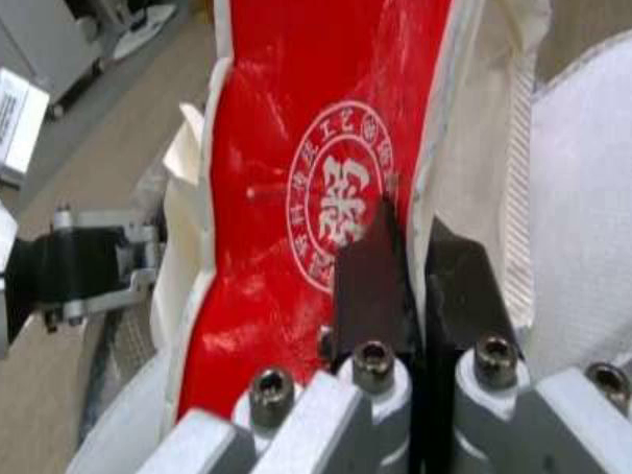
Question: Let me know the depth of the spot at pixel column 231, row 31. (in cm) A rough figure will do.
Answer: 16 cm

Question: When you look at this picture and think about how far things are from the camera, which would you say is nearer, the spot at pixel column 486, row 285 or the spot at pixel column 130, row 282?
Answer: the spot at pixel column 486, row 285

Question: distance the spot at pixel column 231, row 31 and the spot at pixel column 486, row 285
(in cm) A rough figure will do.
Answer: 10 cm

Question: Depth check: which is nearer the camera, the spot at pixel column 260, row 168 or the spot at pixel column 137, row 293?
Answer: the spot at pixel column 260, row 168

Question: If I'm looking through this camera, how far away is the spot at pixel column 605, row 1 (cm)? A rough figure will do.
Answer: 97 cm

